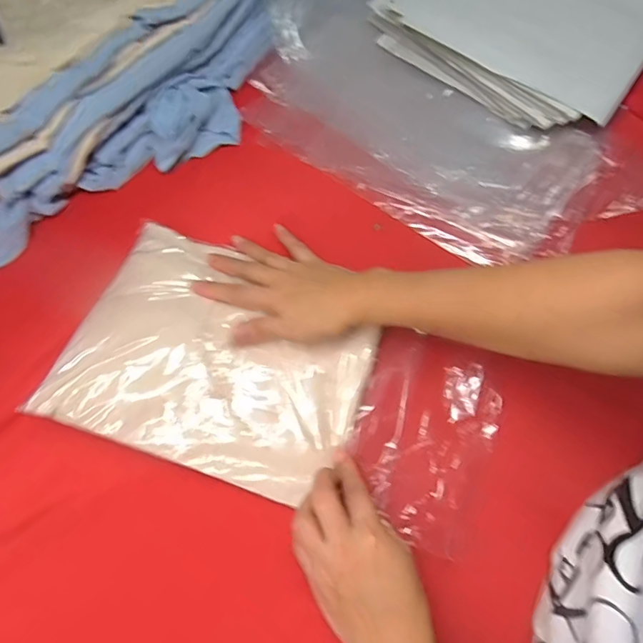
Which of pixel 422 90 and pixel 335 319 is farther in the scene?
pixel 422 90

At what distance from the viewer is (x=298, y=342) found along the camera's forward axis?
16.17 inches

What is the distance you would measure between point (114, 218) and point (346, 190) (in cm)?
26.1

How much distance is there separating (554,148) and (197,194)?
15.49 inches

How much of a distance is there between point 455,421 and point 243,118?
0.415m

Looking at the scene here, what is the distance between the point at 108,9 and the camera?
1.579 ft

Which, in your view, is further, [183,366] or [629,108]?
[629,108]

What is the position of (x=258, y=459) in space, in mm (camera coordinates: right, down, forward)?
(-52, 113, 378)

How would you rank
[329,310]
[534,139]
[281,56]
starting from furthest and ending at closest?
[281,56] → [534,139] → [329,310]

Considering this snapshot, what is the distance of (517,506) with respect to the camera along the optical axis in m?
0.363

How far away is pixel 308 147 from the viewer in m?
0.522

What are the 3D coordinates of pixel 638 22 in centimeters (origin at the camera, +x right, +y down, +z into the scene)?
(36.3, -34.3, 53.2)

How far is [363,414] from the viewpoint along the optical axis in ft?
1.334

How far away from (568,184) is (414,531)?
374mm

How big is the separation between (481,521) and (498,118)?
16.58 inches

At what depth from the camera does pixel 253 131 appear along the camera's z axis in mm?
534

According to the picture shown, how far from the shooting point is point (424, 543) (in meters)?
0.341

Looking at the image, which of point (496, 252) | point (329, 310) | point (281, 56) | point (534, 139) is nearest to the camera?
point (329, 310)

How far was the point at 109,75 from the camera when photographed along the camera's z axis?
18.67 inches

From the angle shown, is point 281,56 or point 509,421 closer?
point 509,421

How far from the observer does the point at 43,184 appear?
1.578 feet

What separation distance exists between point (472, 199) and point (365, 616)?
0.386 m

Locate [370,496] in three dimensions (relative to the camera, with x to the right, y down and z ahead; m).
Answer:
(0.038, 0.137, 0.362)
